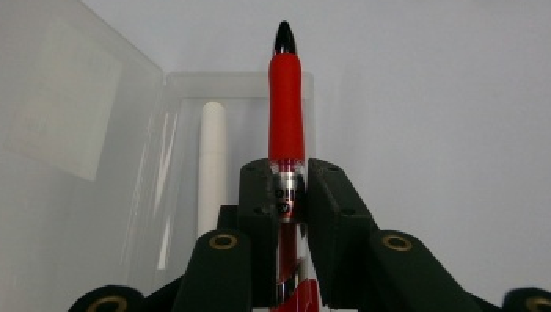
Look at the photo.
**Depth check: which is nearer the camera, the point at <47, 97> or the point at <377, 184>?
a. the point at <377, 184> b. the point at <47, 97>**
b

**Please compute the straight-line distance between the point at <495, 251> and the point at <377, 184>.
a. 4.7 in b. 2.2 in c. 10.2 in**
b

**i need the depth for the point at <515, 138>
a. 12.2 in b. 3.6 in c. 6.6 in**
c

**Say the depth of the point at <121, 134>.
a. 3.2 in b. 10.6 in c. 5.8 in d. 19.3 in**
c

